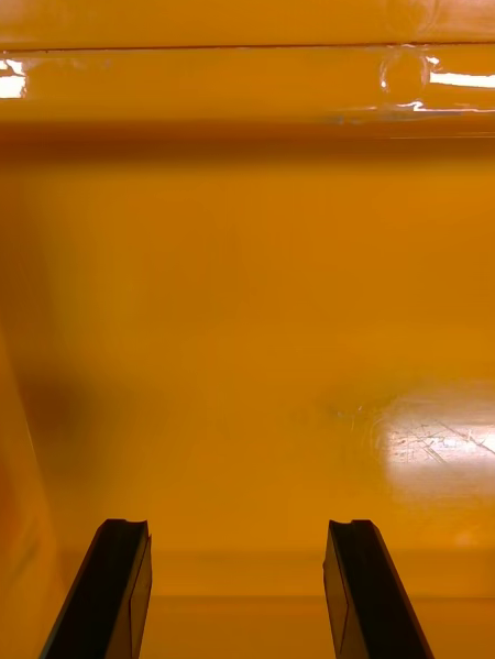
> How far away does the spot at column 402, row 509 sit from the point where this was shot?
0.246 metres
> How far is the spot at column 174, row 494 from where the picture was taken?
0.239 metres
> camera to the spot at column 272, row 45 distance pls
0.108 metres
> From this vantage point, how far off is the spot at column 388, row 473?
0.235 metres
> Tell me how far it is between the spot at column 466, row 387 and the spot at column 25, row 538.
0.237 metres
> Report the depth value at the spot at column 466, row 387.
0.214 metres
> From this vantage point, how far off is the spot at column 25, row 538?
0.224 metres
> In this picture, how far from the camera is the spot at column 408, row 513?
0.247 metres
